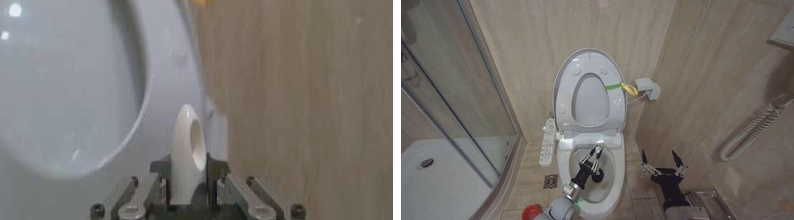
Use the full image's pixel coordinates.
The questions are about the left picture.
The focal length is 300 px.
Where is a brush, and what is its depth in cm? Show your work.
Pixel: (186, 162)
Opposite edges: (171, 154), (206, 155)
Apparent size = sqrt((206 - 171)^2 + (155 - 154)^2) = 35 px
Physical size ≈ 2.2 cm
Distance = focal length * physical size / apparent size = 300 * 2.2 / 35 = 18.9 cm
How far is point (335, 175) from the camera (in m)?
0.564
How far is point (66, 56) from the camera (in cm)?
40.4
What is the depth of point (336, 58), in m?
0.583
